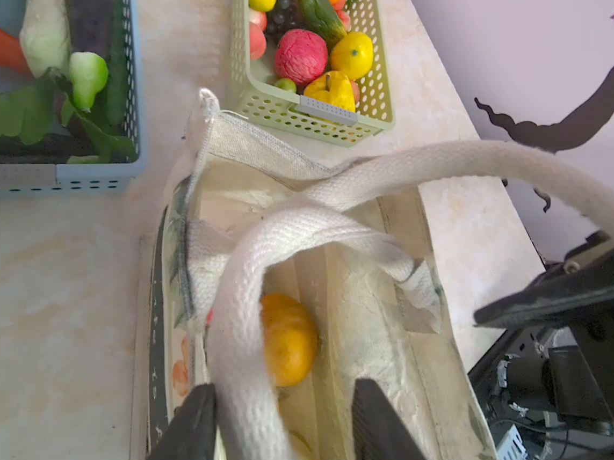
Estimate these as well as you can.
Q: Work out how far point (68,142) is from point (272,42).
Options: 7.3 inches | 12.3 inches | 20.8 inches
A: 12.3 inches
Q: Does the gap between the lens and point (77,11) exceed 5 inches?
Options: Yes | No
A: Yes
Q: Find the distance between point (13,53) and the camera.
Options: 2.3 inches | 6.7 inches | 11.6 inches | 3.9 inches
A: 11.6 inches
